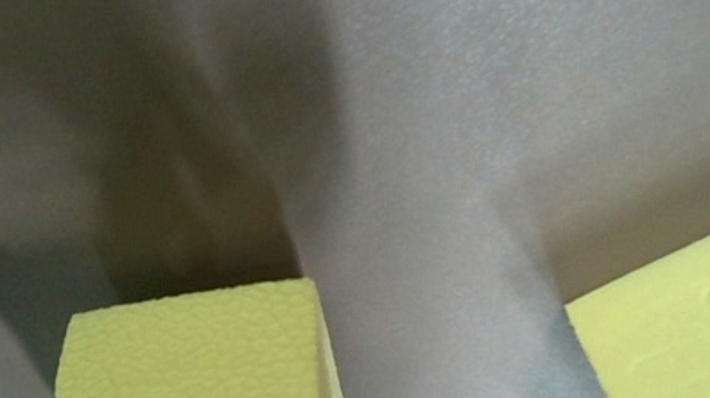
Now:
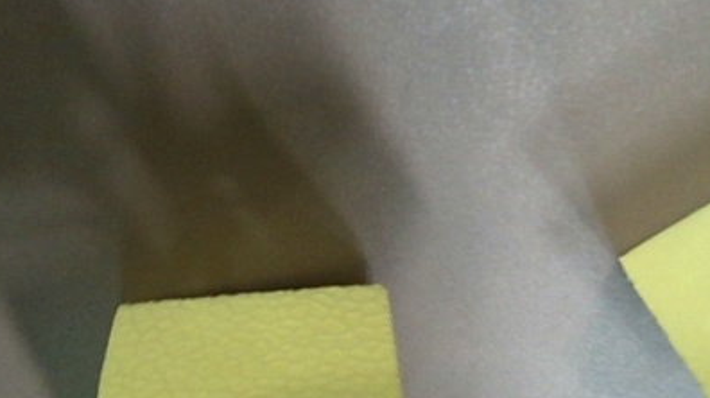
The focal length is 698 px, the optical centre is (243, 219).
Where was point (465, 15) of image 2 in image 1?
[456, 94]
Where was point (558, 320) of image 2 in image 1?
[509, 353]
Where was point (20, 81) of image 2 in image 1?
[82, 107]
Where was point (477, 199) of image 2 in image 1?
[451, 244]
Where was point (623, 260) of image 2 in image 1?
[567, 307]
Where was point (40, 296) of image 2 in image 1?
[66, 288]
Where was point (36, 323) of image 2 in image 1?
[58, 312]
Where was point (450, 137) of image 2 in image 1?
[434, 190]
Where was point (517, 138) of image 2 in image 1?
[488, 197]
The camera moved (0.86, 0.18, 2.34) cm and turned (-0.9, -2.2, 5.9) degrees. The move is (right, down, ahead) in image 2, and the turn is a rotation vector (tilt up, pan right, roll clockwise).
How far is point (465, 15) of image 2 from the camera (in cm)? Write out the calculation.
Match in image 1: (456, 94)
Lens distortion: small
Without the rotation = (456, 94) rotated by (0.9, 2.2, -5.9) degrees = (471, 58)
Shift in y = 58 - 15 = 43 px
Pixels from centre = 58 - 219 = -161 px
Depth = (focal length · move down - pixels from centre · move ahead) / shift = (698 · 0.18 - (-161) · 2.34) / 43 = (125.64 - (-376.74)) / 43 = 502.38 / 43 = 11.7 cm
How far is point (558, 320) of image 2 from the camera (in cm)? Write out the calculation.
Match in image 1: (509, 353)
Lens distortion: small
Without the rotation = (509, 353) rotated by (0.9, 2.2, -5.9) degrees = (551, 314)
Shift in x = 551 - 558 = -7 px, too small to triangulate
Depth ≈ 16.2 cm
